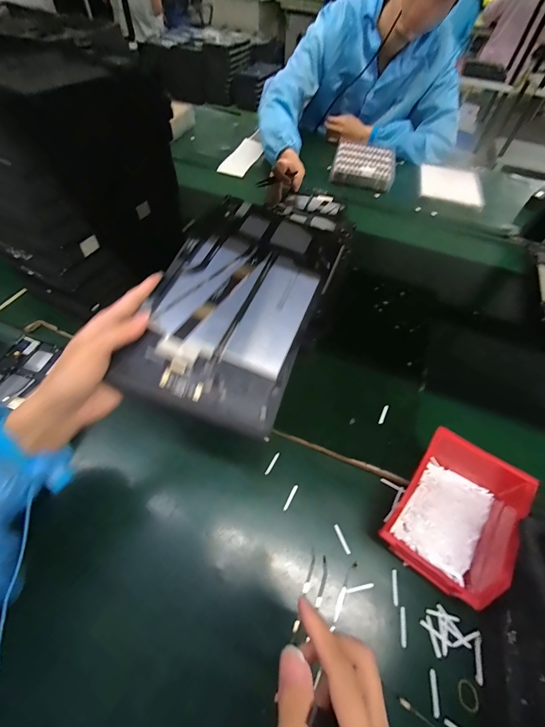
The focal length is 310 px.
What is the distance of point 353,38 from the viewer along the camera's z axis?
881mm

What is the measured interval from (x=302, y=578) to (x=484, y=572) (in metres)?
0.183

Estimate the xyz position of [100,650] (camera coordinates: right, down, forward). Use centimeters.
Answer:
(-17.8, 29.7, 31.7)

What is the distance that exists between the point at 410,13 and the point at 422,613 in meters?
1.172

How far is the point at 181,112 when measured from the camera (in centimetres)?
97.3

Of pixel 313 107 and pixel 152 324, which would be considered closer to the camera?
pixel 152 324

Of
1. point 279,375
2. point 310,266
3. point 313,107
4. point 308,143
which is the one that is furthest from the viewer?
point 308,143

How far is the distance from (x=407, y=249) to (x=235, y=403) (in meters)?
0.587

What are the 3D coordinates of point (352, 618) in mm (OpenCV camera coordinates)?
(83, 265, 317)

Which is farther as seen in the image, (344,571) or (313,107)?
(313,107)

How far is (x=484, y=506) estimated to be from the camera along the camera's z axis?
0.366 metres

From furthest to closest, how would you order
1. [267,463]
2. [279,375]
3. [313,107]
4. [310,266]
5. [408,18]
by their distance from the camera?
[313,107]
[408,18]
[267,463]
[310,266]
[279,375]

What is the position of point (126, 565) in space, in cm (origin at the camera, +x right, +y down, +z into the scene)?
(-16.8, 23.3, 35.3)

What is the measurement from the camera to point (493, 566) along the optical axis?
29.4 centimetres

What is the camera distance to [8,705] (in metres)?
0.277

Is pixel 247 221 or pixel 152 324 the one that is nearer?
pixel 152 324

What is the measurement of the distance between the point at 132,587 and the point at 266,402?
0.285m

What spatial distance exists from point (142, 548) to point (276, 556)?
159mm

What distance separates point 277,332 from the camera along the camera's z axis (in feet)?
0.941

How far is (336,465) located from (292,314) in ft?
0.709

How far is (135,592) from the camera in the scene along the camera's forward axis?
0.346 metres

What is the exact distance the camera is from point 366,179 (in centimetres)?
83.7

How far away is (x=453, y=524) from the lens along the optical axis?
35.5cm
